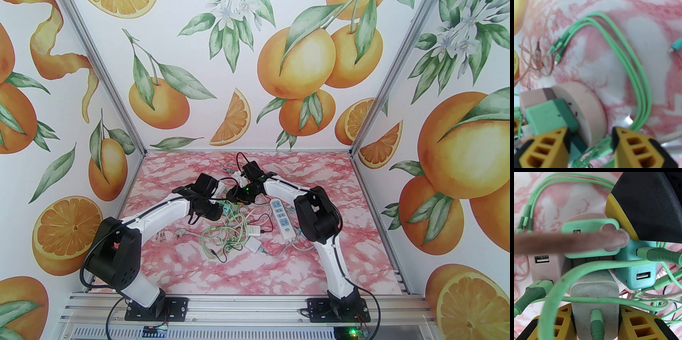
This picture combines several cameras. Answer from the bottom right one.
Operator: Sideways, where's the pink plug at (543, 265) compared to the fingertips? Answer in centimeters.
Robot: 3.4 cm to the left
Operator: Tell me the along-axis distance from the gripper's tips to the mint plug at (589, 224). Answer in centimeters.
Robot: 1.7 cm
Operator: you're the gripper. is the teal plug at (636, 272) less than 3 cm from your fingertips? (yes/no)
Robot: No
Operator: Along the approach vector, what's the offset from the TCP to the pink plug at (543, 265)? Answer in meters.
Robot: 0.008 m
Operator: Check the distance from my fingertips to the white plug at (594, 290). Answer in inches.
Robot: 1.2 in
